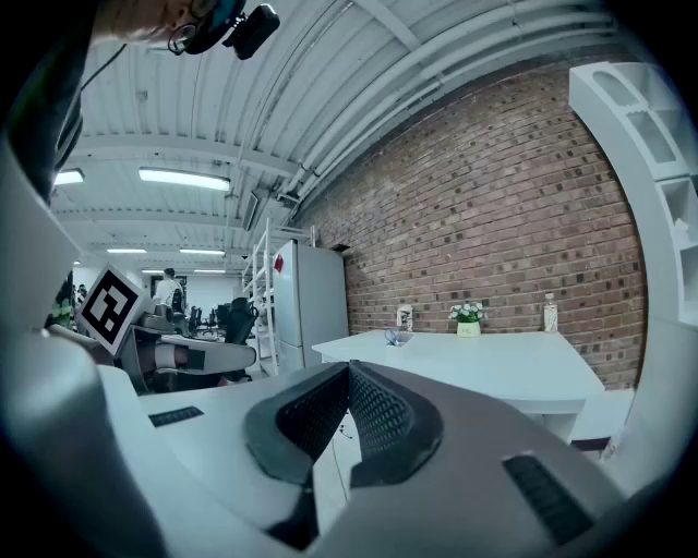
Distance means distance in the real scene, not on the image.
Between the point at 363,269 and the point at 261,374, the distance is 2.0 metres.
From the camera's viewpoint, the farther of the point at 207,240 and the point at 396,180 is the point at 207,240.
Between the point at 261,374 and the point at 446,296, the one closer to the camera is the point at 446,296.
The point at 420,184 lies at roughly 1.0 metres from the camera.
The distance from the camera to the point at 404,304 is 1.2 metres.
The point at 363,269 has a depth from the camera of 1.5 metres.
